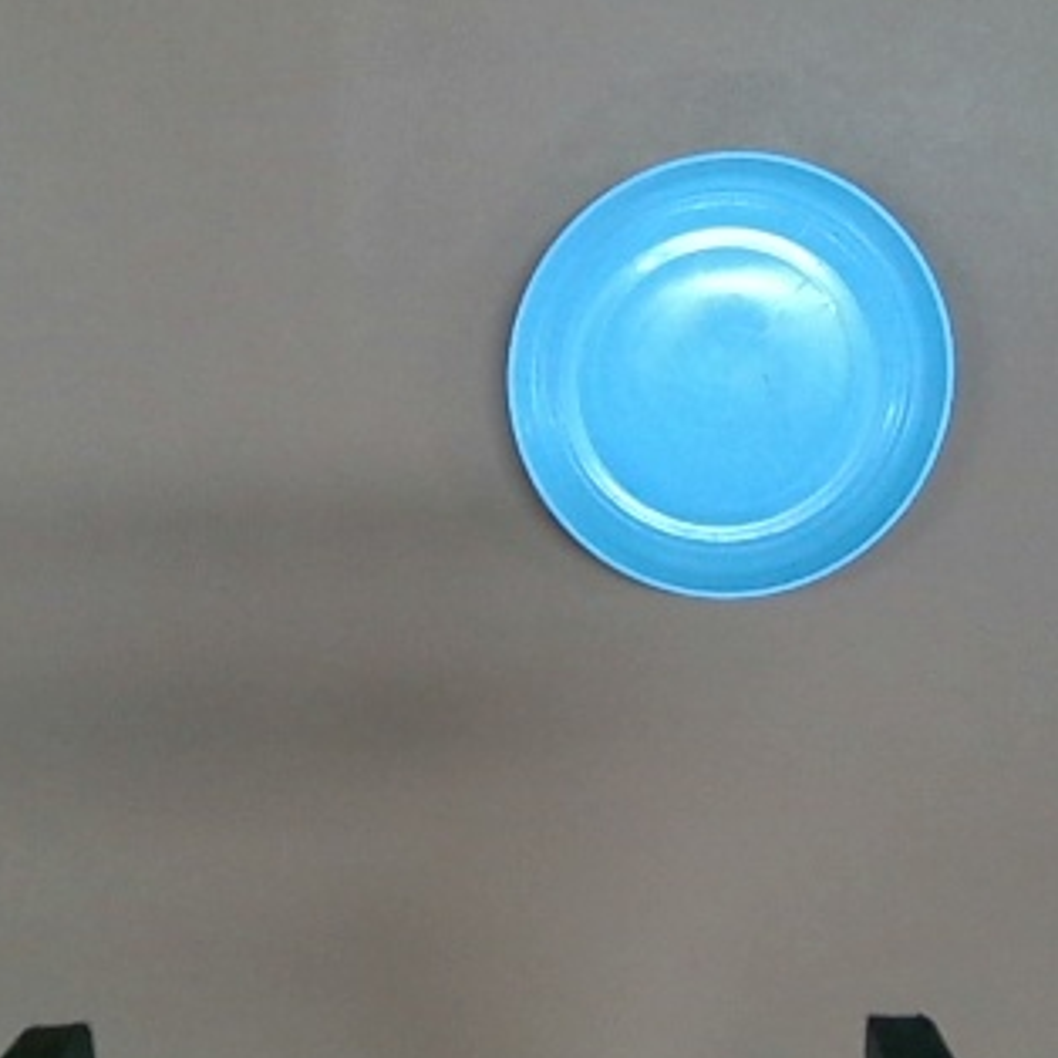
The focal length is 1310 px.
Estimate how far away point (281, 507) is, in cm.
62.2
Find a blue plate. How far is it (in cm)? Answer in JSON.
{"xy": [736, 352], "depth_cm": 59.3}
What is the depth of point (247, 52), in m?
0.578
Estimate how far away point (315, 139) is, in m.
0.585
